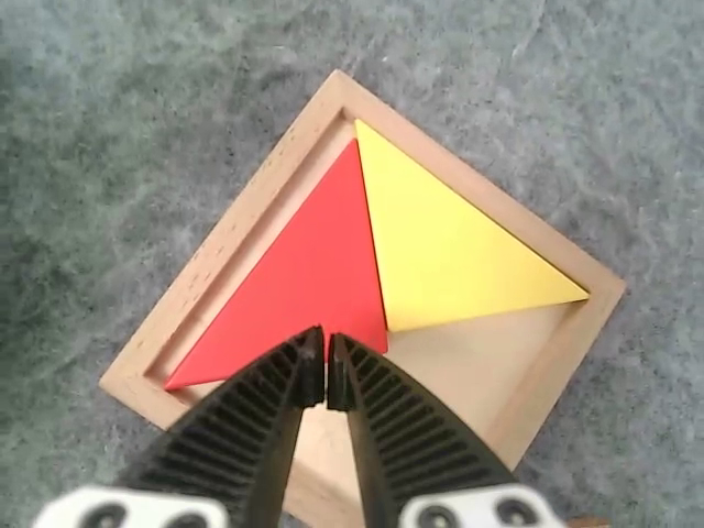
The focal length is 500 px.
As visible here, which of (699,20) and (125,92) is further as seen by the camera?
(699,20)

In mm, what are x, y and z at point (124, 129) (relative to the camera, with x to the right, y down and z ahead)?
(-72, -42, 161)

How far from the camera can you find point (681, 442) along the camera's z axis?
0.175 meters

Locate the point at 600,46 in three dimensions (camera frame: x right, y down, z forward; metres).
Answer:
(0.091, -0.076, 0.180)

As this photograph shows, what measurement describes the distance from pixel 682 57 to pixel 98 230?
8.41 inches

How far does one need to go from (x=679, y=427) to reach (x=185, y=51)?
213mm

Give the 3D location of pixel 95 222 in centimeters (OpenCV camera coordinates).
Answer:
(-7.9, -1.1, 15.8)

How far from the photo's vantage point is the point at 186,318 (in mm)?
153

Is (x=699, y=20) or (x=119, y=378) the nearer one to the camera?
(x=119, y=378)

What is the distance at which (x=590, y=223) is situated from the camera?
0.176m

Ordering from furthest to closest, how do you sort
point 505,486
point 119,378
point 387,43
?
point 387,43 → point 119,378 → point 505,486

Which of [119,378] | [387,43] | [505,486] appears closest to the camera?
[505,486]

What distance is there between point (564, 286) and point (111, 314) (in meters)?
0.146

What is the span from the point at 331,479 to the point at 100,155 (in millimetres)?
127

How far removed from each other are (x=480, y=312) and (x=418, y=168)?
0.051m

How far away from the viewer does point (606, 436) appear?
6.79 inches

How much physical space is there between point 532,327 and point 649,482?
2.70 inches

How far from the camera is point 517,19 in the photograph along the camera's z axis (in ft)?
0.584

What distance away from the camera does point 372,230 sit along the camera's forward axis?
15.8 cm

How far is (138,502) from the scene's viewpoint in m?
0.075

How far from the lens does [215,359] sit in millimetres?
149

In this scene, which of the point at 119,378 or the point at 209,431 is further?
the point at 119,378

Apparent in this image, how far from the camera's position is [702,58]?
18.4 centimetres
